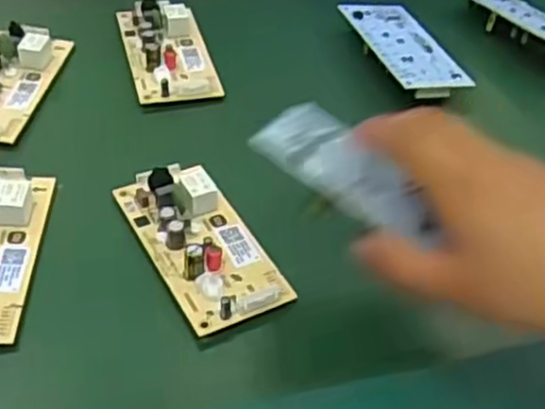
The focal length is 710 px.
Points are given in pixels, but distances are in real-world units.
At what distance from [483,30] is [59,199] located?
345mm

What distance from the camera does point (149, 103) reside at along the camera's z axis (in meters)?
0.473

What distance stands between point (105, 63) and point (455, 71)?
24.0cm

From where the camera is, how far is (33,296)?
36.0 centimetres

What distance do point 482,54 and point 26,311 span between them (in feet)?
1.243

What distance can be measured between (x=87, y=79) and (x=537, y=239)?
13.15 inches

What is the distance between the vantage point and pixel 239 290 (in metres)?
0.365

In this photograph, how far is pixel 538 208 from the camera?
0.259 meters

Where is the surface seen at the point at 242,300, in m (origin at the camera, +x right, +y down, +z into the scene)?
(-0.015, 0.048, 0.352)

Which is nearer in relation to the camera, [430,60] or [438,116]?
[438,116]

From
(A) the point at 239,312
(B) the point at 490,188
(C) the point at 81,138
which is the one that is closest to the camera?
(B) the point at 490,188

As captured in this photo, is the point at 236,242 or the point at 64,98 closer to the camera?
the point at 236,242

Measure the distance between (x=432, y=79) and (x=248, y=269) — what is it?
190 mm

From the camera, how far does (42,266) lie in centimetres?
37.4

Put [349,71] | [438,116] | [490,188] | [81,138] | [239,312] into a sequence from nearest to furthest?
1. [490,188]
2. [438,116]
3. [239,312]
4. [81,138]
5. [349,71]

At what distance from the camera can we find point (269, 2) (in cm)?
55.3

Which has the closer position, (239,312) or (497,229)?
(497,229)

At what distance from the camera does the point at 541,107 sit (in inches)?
19.88

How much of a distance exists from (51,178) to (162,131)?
0.253 feet

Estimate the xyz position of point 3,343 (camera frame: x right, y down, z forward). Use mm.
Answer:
(-126, 65, 340)

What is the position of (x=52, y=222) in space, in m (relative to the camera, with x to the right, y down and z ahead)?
(-0.120, 0.010, 0.396)

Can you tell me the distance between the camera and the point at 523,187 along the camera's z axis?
26.2 centimetres

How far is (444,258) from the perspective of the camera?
28.0cm
